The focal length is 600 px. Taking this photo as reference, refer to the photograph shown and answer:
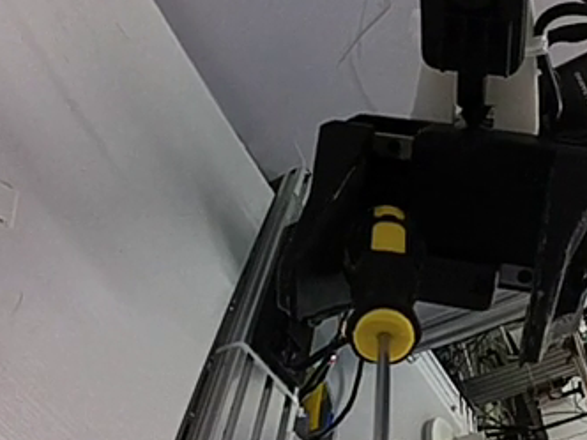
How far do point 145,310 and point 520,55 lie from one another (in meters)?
0.336

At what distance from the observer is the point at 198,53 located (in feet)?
2.204

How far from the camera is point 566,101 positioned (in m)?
0.270

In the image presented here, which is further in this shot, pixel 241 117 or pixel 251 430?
pixel 241 117

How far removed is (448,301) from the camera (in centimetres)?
22.5

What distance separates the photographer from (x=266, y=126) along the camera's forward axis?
0.714m

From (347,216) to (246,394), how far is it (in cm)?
32.3

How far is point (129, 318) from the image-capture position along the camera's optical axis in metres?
0.423

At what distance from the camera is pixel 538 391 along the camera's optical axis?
3.045 m

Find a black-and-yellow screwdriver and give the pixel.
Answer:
[388,265]

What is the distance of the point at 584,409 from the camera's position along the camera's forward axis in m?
2.874

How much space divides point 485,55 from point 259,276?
1.368 feet

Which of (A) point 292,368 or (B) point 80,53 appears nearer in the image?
(B) point 80,53

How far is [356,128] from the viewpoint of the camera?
21.7cm

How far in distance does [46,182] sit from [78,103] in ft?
0.291

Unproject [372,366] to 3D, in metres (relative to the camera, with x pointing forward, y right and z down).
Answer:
(0.723, 0.094, 0.181)

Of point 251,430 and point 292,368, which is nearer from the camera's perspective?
point 251,430

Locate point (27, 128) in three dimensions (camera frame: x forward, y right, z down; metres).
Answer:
(0.397, -0.190, -0.061)
